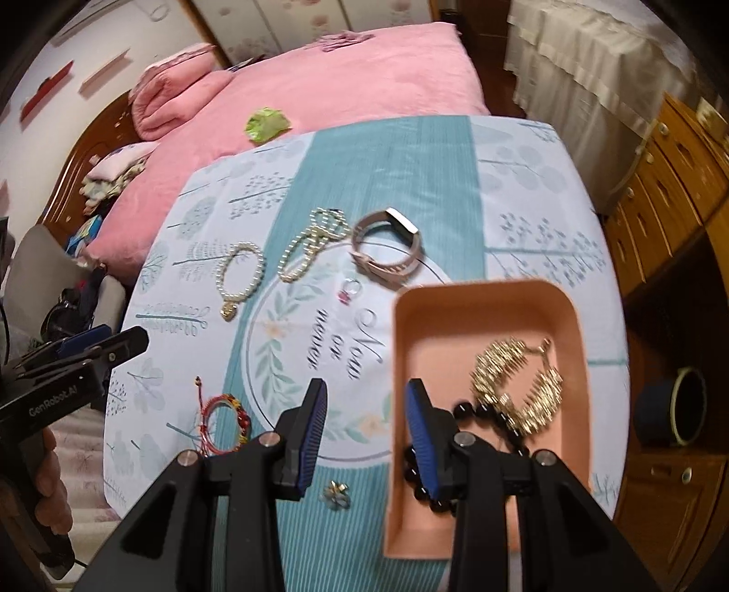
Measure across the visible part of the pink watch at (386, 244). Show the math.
Actual size: about 5.9 cm
Edge pixels: (366, 271), (407, 219)
Apparent size = sqrt((407 - 366)^2 + (271 - 219)^2) = 66 px
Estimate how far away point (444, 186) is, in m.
0.266
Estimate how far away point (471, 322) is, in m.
0.204
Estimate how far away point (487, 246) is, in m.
0.230
